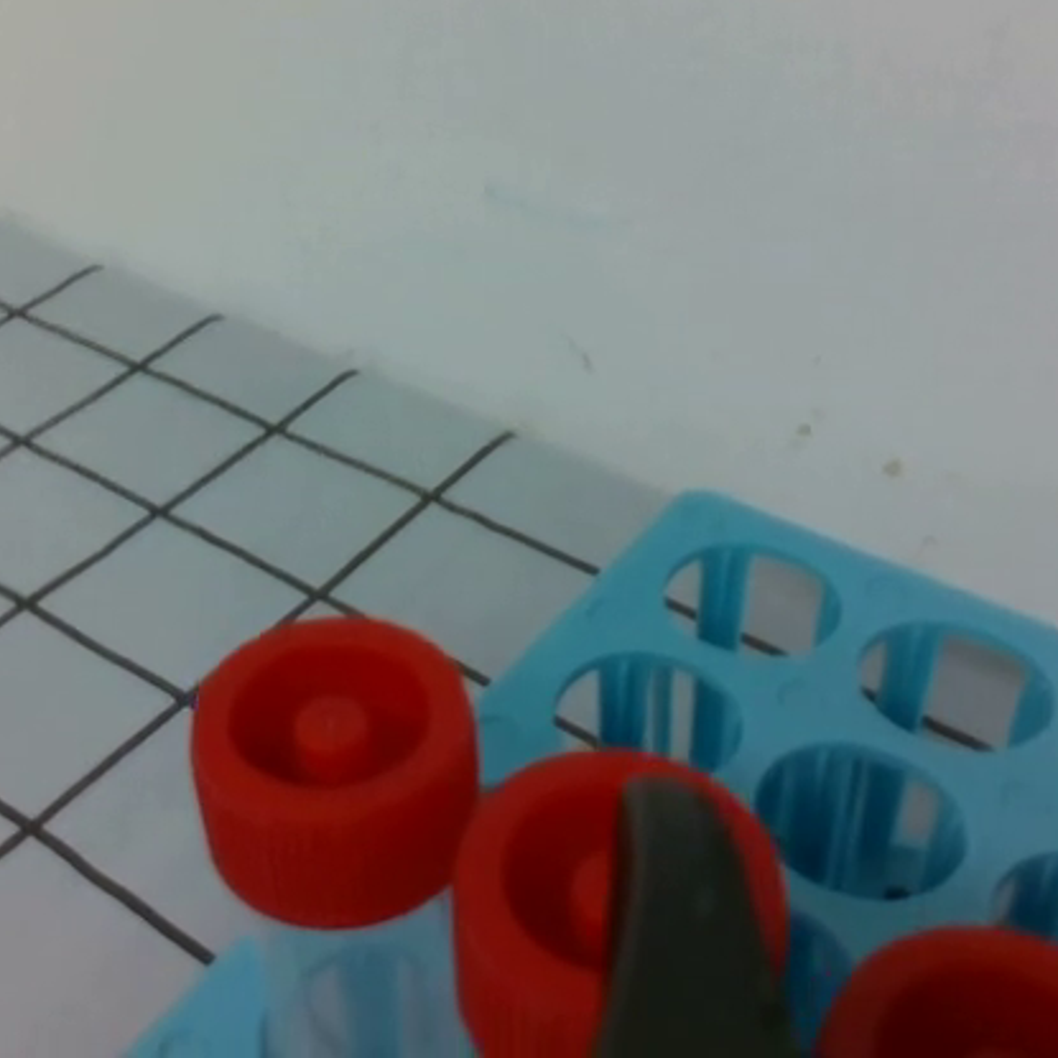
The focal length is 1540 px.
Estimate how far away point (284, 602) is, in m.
0.315
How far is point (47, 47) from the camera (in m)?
0.389
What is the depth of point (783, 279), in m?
0.286
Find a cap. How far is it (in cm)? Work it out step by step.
Position in the image: (337, 725)
Edge pixels: (333, 620), (333, 926)
Apparent size = 926 - 620 = 306 px
True size ~ 3.4 cm
Depth = focal length * true size / apparent size = 1540 * 3.4 / 306 = 17.1 cm
